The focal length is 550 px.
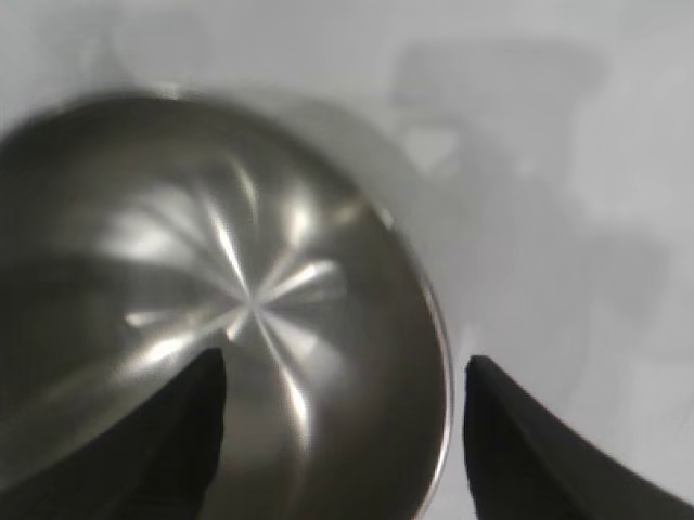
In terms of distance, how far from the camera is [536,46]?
0.908ft

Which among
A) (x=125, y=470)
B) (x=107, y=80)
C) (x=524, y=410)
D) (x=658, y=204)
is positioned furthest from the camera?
(x=107, y=80)

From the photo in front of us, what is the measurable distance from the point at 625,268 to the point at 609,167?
51 mm

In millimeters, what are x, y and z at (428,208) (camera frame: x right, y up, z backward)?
(42, 21, -300)

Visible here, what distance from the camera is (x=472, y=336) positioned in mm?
303

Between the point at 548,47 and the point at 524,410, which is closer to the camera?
the point at 524,410

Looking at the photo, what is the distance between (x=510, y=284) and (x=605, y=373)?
2.57 inches

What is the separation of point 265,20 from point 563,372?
25.0cm

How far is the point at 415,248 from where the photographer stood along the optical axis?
0.30 metres

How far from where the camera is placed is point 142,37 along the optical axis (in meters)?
0.33

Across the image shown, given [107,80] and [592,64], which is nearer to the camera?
[592,64]

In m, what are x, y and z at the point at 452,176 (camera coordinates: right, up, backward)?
(0.054, 0.038, -0.295)

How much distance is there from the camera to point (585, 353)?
0.949ft

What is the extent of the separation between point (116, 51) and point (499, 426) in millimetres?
322

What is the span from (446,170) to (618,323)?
0.382 ft

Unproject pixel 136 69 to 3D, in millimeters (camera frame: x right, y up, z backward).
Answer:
(-127, 106, -333)

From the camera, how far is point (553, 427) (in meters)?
0.09

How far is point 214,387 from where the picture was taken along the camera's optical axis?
11.3 centimetres

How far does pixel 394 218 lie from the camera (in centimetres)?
30.5

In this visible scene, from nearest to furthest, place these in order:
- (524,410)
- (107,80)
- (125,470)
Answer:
(125,470) < (524,410) < (107,80)

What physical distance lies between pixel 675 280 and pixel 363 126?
0.17 m

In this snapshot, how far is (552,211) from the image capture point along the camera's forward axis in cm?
28.4

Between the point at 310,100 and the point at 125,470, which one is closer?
the point at 125,470
